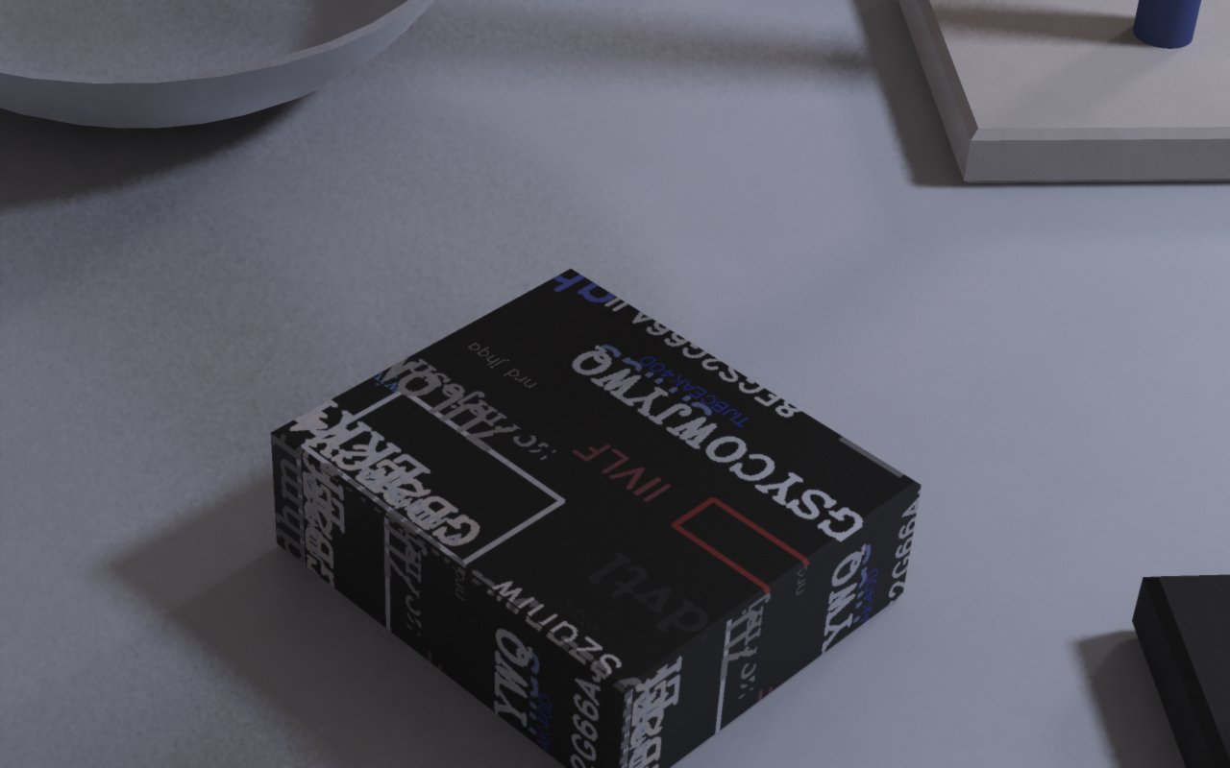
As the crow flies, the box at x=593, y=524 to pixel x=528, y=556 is 1.4 cm.
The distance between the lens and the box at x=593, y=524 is 41.2 cm.
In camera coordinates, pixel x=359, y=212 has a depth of 53.4 cm.
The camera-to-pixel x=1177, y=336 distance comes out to 51.2 cm.
